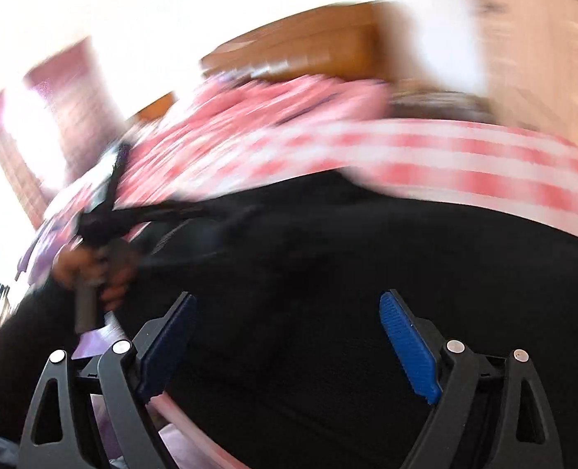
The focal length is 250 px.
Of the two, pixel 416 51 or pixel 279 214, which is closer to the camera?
pixel 279 214

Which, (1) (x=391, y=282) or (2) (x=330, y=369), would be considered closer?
(2) (x=330, y=369)

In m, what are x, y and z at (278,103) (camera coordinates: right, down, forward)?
(-0.049, -0.615, 1.082)

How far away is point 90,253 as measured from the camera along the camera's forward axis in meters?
0.198

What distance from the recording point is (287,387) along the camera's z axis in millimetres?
149

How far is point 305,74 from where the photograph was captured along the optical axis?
1.493m

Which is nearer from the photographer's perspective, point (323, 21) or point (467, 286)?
point (467, 286)

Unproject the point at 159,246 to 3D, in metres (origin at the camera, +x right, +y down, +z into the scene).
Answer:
(-0.177, 0.017, 0.315)

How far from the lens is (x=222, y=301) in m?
0.223

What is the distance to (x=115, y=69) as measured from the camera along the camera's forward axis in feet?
8.363

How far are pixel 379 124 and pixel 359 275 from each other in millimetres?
375

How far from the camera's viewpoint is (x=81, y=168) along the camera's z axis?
9.338 ft

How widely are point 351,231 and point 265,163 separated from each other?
0.280 meters

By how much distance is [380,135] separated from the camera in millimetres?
408

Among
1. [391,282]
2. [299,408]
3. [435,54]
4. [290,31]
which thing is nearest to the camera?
[299,408]

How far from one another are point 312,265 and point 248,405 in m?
0.127

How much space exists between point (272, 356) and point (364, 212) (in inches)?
6.09

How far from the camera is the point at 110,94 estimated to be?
2.862m

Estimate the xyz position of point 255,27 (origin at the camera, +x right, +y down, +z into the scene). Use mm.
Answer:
(-276, -1654, 1519)

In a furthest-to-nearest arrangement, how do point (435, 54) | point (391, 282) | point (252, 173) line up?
point (435, 54), point (252, 173), point (391, 282)

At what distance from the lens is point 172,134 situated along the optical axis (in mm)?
1203

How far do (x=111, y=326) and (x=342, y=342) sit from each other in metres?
0.263

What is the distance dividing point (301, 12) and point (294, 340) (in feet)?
6.298
